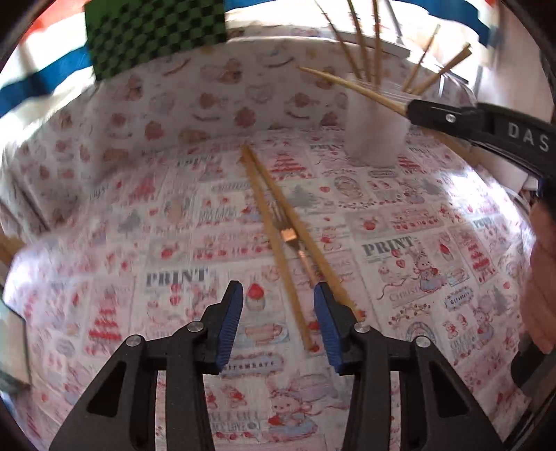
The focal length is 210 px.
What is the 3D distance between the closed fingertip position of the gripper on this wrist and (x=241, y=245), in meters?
0.051

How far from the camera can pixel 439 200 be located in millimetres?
202

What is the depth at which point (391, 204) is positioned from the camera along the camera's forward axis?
19.6 centimetres

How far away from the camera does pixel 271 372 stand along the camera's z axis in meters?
0.107

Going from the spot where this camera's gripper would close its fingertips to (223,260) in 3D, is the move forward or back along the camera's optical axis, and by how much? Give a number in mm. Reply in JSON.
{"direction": "forward", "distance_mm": 27}

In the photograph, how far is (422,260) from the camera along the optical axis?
15.3 centimetres

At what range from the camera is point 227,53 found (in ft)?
0.618

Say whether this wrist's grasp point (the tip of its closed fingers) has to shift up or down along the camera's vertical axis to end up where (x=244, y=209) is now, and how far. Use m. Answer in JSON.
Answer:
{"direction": "up", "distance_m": 0.055}

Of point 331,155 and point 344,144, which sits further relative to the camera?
point 344,144

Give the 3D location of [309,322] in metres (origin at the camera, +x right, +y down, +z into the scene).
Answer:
(0.021, 0.058, 0.127)

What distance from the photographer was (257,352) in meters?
0.115

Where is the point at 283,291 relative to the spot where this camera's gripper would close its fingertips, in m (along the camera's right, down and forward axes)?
(0.005, 0.006, 0.011)

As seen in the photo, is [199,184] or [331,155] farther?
[331,155]

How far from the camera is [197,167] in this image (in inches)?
9.41

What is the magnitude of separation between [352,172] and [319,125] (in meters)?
0.125

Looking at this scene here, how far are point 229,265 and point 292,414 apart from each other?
11.3cm

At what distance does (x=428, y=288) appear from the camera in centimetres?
13.6

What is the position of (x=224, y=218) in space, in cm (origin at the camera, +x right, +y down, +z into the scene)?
(-4.6, -1.2, 18.5)

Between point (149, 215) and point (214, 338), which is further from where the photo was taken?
point (149, 215)

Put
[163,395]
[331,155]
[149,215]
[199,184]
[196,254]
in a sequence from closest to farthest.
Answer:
[163,395] < [196,254] < [149,215] < [199,184] < [331,155]

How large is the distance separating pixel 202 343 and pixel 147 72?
0.969 ft

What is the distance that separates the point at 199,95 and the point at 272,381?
30.9cm

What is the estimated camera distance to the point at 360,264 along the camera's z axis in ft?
0.504

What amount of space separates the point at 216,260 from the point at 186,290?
0.108 ft

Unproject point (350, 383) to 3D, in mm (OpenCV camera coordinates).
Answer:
(45, 92, 99)

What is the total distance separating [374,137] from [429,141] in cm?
21.0

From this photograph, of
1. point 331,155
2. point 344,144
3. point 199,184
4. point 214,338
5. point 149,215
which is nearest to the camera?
point 214,338
